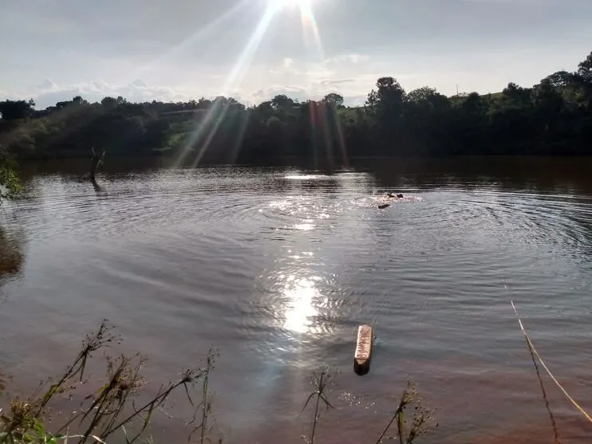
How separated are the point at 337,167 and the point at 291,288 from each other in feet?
171

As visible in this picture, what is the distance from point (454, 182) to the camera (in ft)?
139

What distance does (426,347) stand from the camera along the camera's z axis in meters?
10.4

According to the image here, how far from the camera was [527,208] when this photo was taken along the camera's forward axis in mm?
27250

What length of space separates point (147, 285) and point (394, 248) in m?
9.32

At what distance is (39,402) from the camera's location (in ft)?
17.7

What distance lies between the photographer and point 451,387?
885 centimetres

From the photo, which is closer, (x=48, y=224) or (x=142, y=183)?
(x=48, y=224)

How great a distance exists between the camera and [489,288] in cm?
1415

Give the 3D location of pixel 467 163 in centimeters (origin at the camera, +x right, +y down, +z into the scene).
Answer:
(2408, -827, 6862)

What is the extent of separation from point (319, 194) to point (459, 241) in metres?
16.7

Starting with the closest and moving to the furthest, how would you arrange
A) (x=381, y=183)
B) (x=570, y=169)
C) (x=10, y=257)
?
(x=10, y=257) < (x=381, y=183) < (x=570, y=169)

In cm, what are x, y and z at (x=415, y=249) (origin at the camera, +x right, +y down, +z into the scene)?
(455, 104, 1870)

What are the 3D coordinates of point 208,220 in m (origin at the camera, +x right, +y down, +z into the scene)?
(-4.47, -0.08, 25.06)

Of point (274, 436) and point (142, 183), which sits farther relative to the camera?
point (142, 183)

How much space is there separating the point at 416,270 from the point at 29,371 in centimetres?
1124

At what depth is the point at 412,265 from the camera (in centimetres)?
1653

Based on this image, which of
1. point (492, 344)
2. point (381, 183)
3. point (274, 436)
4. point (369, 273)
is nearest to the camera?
point (274, 436)

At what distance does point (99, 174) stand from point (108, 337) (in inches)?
2022

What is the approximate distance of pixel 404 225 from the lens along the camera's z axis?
2334cm

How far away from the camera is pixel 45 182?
48344mm

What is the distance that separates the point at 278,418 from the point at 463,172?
4907 cm

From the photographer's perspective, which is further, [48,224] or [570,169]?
[570,169]
